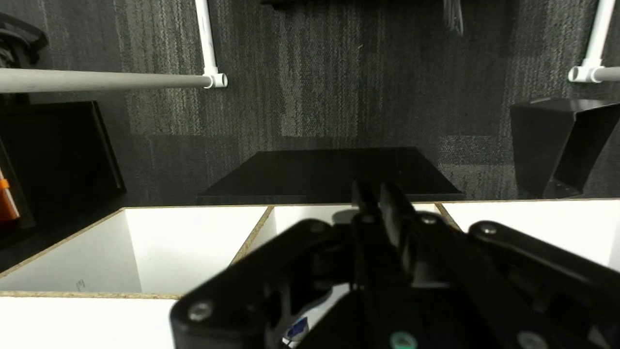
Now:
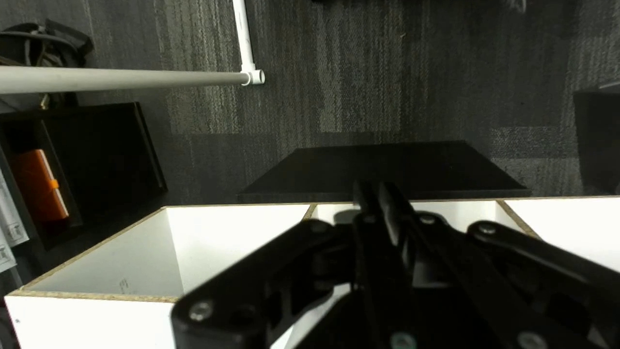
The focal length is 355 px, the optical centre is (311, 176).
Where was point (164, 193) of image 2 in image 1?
[122, 194]
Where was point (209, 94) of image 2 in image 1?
[170, 95]
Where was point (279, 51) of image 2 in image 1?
[242, 56]
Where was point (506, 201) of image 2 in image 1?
[444, 204]
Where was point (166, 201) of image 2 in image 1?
[124, 203]
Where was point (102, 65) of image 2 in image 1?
[57, 61]
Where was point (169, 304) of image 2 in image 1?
[131, 300]
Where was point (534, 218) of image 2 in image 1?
[468, 219]
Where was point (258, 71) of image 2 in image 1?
[221, 75]
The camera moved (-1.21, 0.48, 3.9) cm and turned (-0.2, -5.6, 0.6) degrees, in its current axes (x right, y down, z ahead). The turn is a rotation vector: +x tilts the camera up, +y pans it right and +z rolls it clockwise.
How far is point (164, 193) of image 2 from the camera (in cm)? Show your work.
Same point in image 1: (122, 194)
Lens distortion: small
Without the rotation = (122, 194) rotated by (0.2, 5.6, -0.6) degrees = (165, 194)
Disparity in x = 165 - 164 = 1 px, too small to triangulate
Depth by eye: about 124.4 cm
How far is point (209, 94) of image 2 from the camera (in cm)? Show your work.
Same point in image 1: (170, 95)
Lens distortion: small
Without the rotation = (170, 95) rotated by (0.2, 5.6, -0.6) degrees = (208, 98)
Disparity in y = 98 - 94 = 4 px, too small to triangulate
Depth by eye: about 112.9 cm
